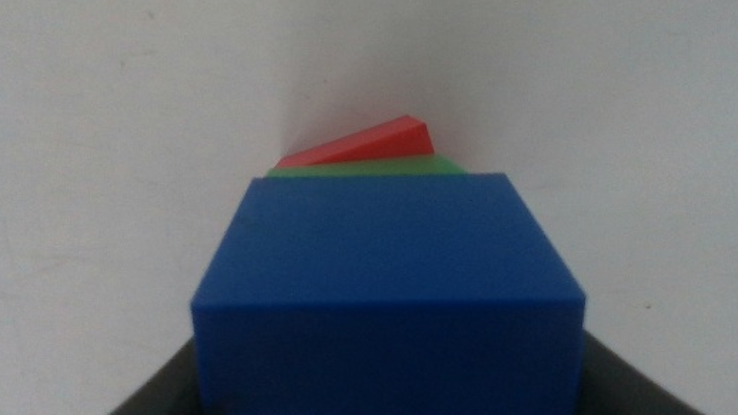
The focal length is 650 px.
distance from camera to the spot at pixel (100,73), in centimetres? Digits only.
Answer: 23.1
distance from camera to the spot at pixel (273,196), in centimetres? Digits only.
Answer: 15.1
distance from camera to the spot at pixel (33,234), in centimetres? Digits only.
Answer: 23.9
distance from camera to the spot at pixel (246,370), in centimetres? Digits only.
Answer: 9.8
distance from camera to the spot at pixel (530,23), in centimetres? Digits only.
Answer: 24.0
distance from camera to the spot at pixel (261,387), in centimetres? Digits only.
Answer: 9.8
